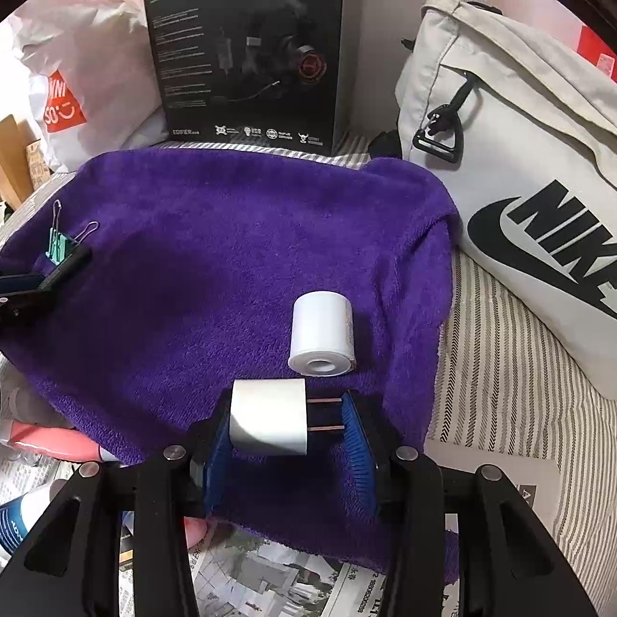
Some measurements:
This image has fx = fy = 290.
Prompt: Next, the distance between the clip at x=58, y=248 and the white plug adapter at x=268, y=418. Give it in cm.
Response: That's roughly 22.1 cm.

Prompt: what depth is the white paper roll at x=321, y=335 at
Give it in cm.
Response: Close to 12.0 cm.

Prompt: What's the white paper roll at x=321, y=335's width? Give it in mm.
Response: My estimate is 27 mm.

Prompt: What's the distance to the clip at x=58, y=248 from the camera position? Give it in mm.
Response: Somewhere near 178 mm.

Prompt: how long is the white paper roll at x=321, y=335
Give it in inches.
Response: 1.5 in.

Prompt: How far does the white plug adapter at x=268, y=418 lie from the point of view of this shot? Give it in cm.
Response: 9.7 cm or so.

